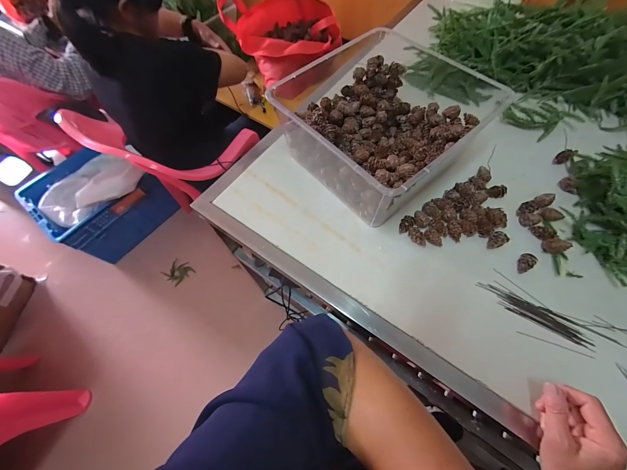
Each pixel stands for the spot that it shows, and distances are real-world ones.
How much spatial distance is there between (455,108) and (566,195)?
259 mm

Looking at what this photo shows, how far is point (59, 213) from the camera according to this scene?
1138mm

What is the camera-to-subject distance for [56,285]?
1.31 m

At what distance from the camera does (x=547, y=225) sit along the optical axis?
457 mm

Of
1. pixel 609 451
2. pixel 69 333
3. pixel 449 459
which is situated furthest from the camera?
pixel 69 333

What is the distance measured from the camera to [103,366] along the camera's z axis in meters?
1.10

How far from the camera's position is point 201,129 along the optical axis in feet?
2.97

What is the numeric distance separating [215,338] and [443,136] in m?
1.16

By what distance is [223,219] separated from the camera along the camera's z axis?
508 millimetres

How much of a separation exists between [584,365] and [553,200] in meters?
0.27

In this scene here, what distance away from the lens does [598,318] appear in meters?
0.39

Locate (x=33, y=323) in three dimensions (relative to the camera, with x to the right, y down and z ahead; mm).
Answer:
(-1330, 418, 1253)

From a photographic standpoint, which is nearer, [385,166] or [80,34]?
[385,166]

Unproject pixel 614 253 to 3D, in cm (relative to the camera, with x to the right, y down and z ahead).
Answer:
(46.3, 2.9, 40.7)

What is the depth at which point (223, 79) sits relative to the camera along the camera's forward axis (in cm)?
79.8

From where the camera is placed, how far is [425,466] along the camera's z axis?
14.9cm

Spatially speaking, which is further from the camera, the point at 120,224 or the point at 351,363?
the point at 120,224

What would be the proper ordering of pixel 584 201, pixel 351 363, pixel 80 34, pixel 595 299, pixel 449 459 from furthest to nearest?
pixel 80 34 → pixel 584 201 → pixel 595 299 → pixel 351 363 → pixel 449 459

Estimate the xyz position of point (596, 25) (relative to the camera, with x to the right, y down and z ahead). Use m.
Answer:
(0.623, -0.461, 0.583)

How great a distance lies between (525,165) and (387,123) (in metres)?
0.29

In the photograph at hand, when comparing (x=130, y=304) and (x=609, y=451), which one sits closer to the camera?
(x=609, y=451)

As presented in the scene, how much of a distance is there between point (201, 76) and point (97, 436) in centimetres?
139.4

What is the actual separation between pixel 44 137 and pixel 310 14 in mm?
1302
